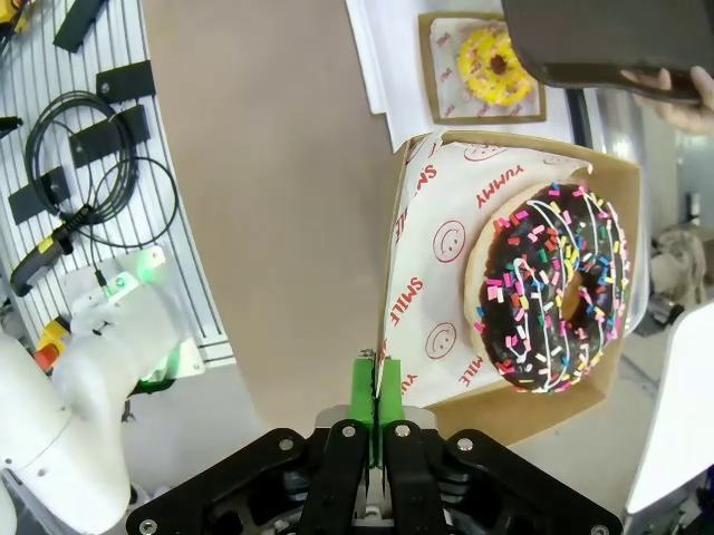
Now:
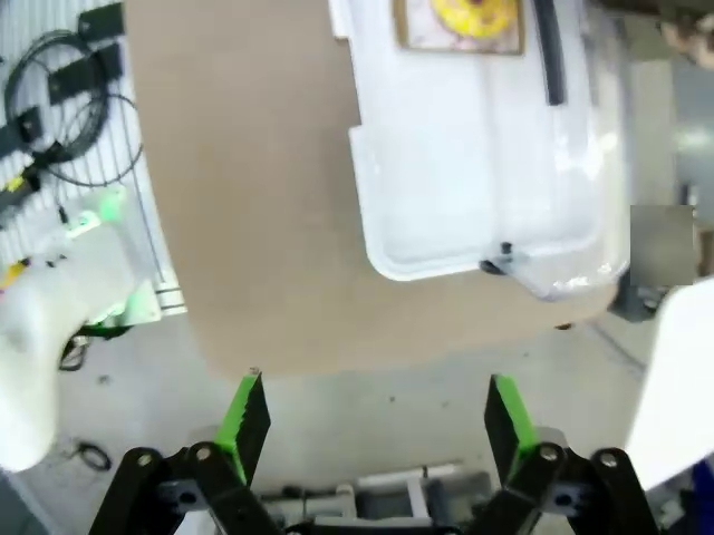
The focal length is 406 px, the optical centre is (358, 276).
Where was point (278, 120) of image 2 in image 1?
[321, 193]
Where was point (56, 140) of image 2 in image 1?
[85, 203]
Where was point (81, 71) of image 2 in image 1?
[106, 133]
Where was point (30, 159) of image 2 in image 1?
[59, 221]
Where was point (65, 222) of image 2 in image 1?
[103, 284]
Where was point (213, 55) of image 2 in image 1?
[253, 129]
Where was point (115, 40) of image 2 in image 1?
[139, 101]
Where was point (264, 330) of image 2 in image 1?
[315, 383]
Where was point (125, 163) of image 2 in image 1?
[159, 225]
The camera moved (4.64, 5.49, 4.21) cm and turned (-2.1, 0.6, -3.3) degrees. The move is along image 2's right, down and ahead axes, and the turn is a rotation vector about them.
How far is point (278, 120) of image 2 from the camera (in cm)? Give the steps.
Same point in image 1: (321, 193)
Lens distortion: too large to triangulate
Estimated depth: about 41.9 cm
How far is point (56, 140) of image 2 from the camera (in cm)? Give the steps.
Same point in image 1: (85, 203)
Lens distortion: too large to triangulate
Estimated depth: about 51.5 cm
